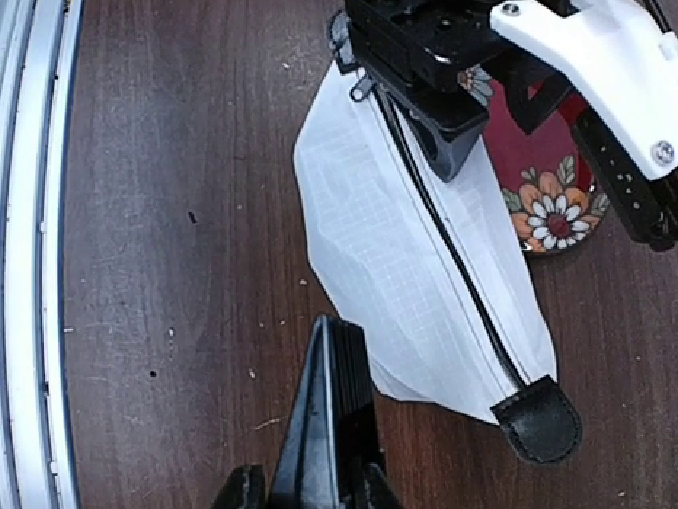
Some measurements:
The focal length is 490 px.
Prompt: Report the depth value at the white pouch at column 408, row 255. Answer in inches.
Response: ~8.9 in

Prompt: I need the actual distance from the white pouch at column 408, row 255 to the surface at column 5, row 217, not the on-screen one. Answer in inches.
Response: ~10.3 in

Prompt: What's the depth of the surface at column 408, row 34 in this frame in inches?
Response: ~5.8 in

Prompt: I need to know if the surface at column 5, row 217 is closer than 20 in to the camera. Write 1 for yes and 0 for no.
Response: 1

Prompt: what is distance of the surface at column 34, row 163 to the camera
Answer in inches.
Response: ~11.3 in

